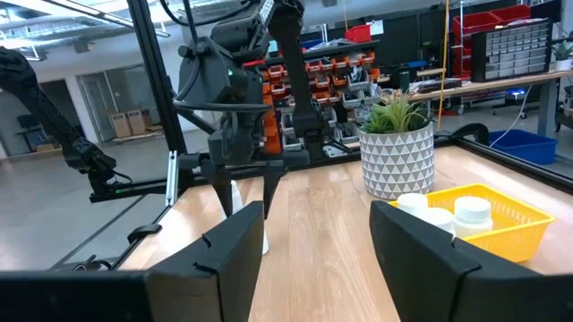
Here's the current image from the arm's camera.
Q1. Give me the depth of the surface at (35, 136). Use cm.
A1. 495.5 cm

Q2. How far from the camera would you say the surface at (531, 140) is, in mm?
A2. 2543 mm

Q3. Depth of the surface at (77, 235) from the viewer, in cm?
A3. 251.8 cm

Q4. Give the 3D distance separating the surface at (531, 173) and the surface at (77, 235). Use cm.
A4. 311.8 cm

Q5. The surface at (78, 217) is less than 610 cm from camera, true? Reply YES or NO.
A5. YES

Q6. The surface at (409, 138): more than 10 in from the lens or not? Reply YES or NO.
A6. YES

